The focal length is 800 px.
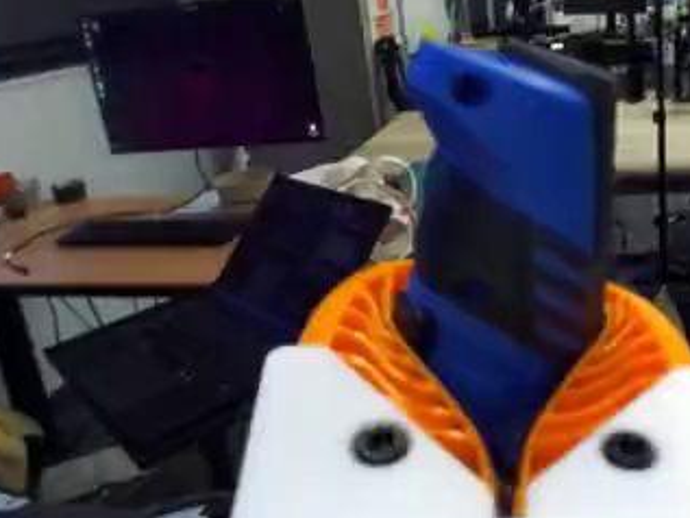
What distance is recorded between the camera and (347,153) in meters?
3.295

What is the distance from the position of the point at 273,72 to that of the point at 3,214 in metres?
0.935

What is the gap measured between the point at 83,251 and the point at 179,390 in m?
1.091

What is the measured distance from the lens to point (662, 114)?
215.3 cm

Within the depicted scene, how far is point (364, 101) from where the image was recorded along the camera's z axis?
3.208 metres

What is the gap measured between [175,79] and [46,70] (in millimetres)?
767

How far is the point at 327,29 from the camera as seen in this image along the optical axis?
3.149 meters

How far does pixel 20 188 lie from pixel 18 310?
382 millimetres

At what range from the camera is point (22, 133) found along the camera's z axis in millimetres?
2565

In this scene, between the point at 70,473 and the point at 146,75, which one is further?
the point at 70,473

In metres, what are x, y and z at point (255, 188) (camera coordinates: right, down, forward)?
(-0.217, -0.180, 2.073)

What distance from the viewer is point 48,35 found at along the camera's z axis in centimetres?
265.3

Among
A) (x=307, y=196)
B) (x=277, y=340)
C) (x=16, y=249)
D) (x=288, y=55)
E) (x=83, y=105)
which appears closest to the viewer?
(x=277, y=340)

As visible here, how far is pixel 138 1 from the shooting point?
3028 mm

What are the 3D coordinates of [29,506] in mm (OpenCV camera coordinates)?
(-175, 140, 498)

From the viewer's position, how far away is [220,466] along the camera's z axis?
1.151 meters

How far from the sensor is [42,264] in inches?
76.30

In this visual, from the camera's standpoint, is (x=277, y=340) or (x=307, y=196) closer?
(x=277, y=340)

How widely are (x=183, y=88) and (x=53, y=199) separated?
645 millimetres

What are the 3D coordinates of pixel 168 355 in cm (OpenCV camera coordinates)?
(-21.7, 12.1, 107.2)

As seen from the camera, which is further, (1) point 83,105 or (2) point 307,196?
(1) point 83,105

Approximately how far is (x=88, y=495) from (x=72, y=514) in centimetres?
212.0

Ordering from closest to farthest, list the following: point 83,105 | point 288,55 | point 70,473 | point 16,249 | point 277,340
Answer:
1. point 277,340
2. point 288,55
3. point 16,249
4. point 70,473
5. point 83,105
